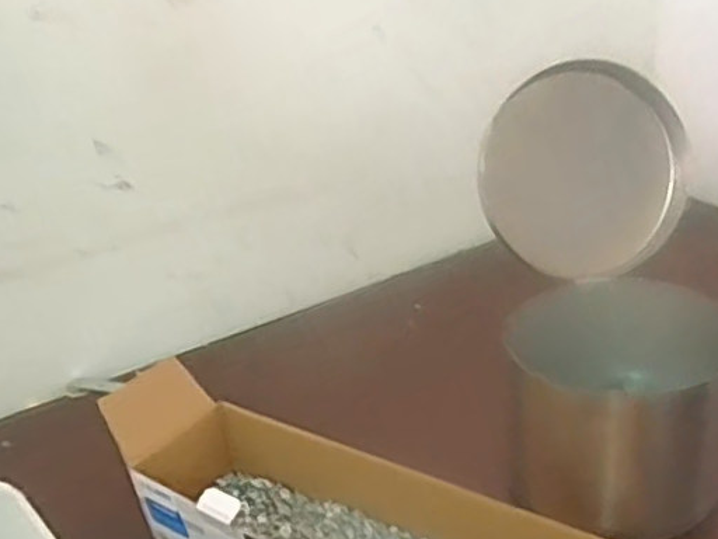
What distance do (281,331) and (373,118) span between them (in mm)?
233

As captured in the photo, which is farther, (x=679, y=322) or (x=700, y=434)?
(x=679, y=322)

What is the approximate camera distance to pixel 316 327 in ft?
2.799

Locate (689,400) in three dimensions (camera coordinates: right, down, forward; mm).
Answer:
(208, 81, 488)

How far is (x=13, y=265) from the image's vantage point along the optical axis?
739mm

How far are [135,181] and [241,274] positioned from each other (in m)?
0.131

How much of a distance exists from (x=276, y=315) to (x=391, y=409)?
0.153m

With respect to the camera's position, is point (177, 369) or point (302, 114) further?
point (302, 114)

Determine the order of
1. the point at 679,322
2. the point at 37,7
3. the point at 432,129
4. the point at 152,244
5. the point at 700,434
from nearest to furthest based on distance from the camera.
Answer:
1. the point at 700,434
2. the point at 679,322
3. the point at 37,7
4. the point at 152,244
5. the point at 432,129

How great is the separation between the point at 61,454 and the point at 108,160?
0.253 metres

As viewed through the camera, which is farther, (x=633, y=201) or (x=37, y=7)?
(x=37, y=7)

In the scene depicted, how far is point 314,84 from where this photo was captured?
812mm

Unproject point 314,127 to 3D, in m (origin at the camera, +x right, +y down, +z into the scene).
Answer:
(-0.038, -0.131, 0.824)

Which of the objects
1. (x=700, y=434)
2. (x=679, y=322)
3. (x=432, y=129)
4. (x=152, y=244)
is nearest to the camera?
(x=700, y=434)

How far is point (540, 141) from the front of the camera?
60.5 centimetres

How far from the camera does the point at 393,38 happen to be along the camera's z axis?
83.9 centimetres

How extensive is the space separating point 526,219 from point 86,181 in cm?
37.9

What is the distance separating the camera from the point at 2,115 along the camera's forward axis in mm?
709

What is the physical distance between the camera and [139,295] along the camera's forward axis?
0.795 meters

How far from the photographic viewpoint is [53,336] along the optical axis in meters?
0.767

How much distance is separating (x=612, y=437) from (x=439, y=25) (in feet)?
1.648

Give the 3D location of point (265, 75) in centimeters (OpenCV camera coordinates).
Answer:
(-7.9, -16.9, 78.7)

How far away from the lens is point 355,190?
0.864 meters
